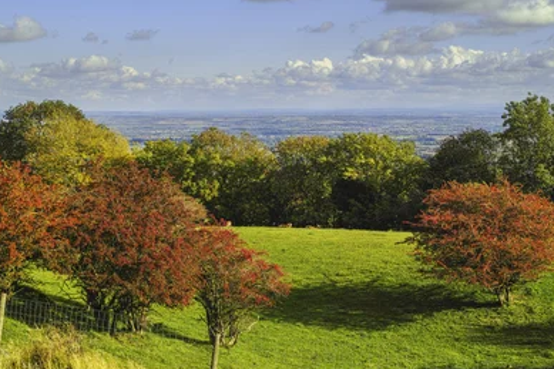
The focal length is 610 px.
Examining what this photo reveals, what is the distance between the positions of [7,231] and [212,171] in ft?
134

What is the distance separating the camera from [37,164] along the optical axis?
2010 inches

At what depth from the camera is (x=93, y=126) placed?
57706 mm

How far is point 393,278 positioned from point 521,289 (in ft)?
17.9

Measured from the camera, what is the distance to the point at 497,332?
20850 millimetres

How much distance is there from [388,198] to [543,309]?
3053 cm

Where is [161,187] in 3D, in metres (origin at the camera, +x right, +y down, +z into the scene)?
(-3.47, 0.09, 18.12)

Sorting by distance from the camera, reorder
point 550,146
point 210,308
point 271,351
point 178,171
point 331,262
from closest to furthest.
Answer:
point 210,308 < point 271,351 < point 331,262 < point 550,146 < point 178,171

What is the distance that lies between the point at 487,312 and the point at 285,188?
32.4 m

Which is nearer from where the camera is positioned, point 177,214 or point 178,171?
point 177,214

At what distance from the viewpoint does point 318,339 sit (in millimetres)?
20568

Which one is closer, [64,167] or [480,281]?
[480,281]

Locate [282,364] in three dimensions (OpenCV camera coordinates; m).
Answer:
(0.16, 5.23, 17.56)

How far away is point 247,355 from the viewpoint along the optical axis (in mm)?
17951

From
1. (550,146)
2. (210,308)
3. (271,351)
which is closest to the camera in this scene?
(210,308)

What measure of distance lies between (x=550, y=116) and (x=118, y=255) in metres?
39.8

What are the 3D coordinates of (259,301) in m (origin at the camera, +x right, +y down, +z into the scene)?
(-0.46, 3.13, 16.17)

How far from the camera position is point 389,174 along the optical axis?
53.7 m

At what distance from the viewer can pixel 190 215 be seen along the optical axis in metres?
18.0

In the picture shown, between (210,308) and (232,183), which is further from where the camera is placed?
(232,183)

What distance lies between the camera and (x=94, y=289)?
1719 cm

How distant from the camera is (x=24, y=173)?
17.5 meters

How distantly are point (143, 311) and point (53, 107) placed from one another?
4639 centimetres
